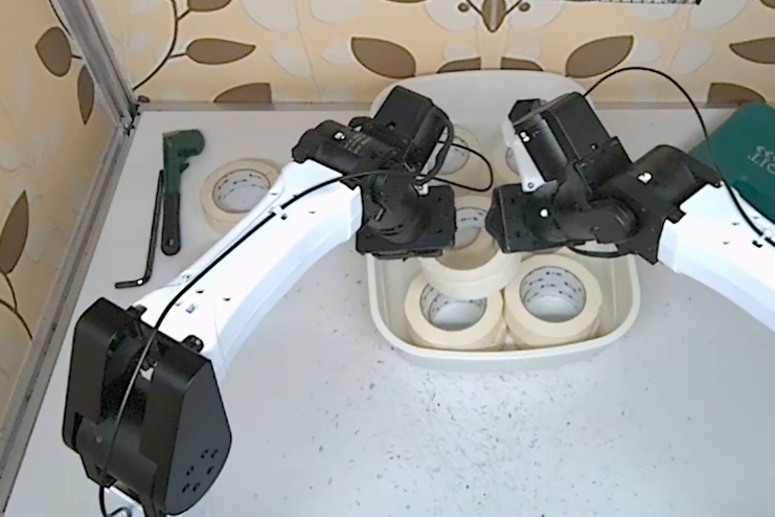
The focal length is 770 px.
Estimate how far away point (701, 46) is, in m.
1.186
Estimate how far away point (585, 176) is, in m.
0.625
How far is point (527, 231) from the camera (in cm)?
74.1
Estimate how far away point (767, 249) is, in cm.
53.3
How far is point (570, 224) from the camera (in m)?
0.674
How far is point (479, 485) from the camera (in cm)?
86.2
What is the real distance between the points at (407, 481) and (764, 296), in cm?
50.0
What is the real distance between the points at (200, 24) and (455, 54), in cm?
38.5
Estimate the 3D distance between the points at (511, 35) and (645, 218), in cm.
64.1
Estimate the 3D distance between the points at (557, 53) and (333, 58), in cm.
35.0
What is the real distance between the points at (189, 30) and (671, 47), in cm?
73.1
